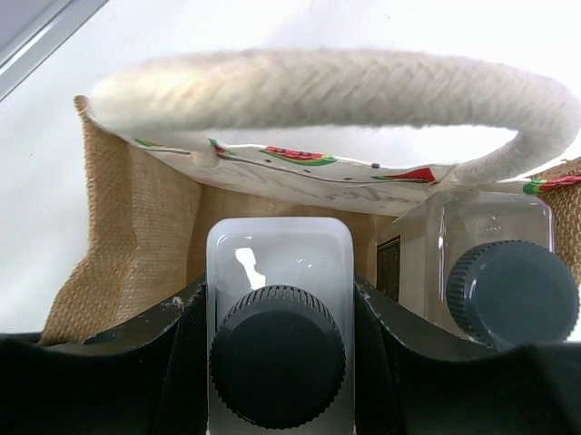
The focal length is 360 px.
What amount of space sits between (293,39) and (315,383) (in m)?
0.31

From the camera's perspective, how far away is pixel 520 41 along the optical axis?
0.991ft

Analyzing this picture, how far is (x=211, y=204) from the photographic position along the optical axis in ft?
0.96

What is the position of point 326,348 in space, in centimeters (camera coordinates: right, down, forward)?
(0.9, 3.1, 8.7)

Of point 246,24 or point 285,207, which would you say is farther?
point 246,24

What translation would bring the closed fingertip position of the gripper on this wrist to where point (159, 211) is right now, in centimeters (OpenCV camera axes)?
(-7.1, -2.5, 5.2)

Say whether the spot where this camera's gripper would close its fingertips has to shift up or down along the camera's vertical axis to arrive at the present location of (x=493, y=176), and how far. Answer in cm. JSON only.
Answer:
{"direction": "up", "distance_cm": 3.4}

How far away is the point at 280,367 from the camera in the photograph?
85 millimetres

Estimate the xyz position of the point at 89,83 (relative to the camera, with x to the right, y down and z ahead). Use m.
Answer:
(-0.188, -0.128, 0.330)

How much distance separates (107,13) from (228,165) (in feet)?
0.90

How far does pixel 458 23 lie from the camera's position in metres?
0.31

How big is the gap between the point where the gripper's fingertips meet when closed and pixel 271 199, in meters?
0.14

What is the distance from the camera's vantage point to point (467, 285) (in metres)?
0.11

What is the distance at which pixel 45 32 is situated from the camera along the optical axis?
1.167 ft

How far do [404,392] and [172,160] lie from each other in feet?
0.56

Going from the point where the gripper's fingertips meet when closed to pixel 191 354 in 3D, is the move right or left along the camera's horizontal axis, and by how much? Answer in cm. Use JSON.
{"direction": "left", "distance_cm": 2.1}

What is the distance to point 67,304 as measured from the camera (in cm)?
15.0

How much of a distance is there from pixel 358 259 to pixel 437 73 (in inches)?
9.29

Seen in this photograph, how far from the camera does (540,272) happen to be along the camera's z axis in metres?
0.11

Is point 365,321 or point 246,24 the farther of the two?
point 246,24

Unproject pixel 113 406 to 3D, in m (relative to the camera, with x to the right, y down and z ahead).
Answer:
(-0.028, 0.029, 0.055)

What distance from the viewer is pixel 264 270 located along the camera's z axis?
4.44 inches

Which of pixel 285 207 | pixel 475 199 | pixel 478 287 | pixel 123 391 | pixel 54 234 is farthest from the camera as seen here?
pixel 54 234

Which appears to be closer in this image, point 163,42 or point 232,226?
point 232,226

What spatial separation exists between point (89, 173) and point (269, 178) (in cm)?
8.9

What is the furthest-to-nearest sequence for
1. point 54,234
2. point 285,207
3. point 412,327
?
1. point 54,234
2. point 285,207
3. point 412,327

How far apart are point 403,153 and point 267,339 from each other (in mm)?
248
